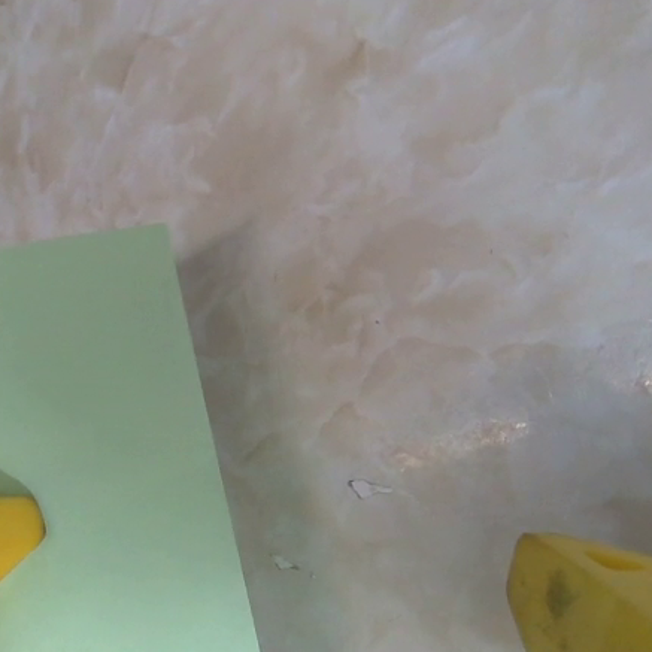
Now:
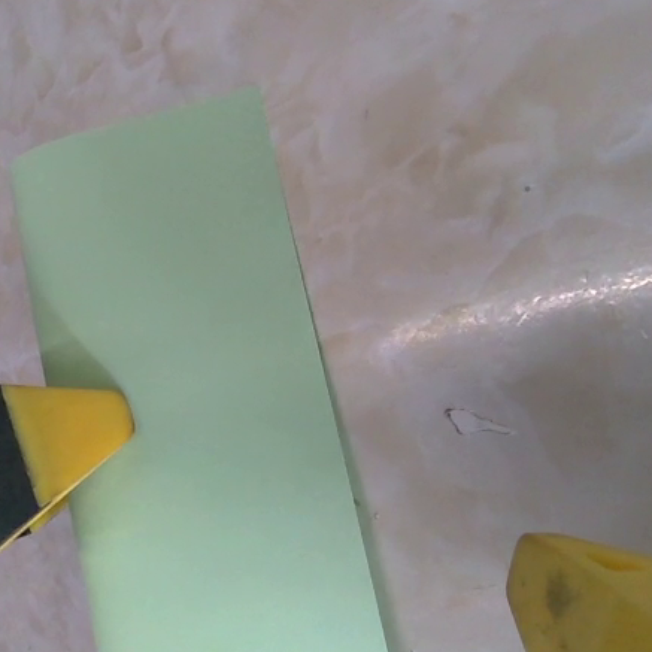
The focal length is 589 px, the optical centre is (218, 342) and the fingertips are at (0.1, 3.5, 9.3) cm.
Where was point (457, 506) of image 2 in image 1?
[366, 556]
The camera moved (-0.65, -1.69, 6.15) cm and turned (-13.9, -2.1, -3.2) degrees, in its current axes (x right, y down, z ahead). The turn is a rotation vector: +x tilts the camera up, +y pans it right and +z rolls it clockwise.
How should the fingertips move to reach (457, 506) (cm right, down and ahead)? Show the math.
Match in image 1: (366, 556)
Lens distortion: small
Corrected for the turn = (366, 556) rotated by (13.9, 2.1, 3.2) degrees = (372, 414)
Shift in y = 414 - 506 = -92 px
Pixels from centre = 414 - 342 = 72 px
Depth = (focal length * move down - pixels from centre * move ahead) / shift = (589 * (-1.69) - 72 * 6.15) / (-92) = (-995.41 - 442.8) / (-92) = -1438.21 / (-92) = 15.6 cm
Right of the camera = (x - centre x) * depth / focal length = (457 - 218) * 15.6 / 589 = 6.3 cm
Down from the camera = (y - centre y) * depth / focal length = (506 - 342) * 15.6 / 589 = 4.3 cm
Offset = (right, down, depth) - fingertips = (6.3, 4.3, 15.6) - (0.1, 3.5, 9.3) = (6.2, 0.8, 6.3) cm
If I closed now, would that point be between the fingertips? no
